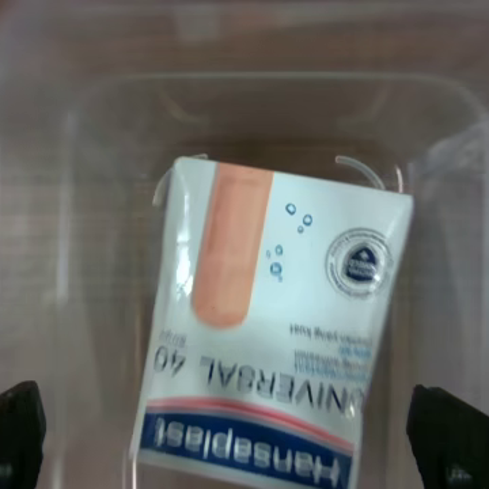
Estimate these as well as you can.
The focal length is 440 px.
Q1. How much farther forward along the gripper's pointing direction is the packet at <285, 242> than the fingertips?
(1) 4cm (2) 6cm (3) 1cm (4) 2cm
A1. 2

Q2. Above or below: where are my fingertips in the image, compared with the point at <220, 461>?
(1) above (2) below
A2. 1

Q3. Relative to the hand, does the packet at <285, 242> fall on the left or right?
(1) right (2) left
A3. 1

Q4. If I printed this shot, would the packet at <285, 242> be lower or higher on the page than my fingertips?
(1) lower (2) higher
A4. 2

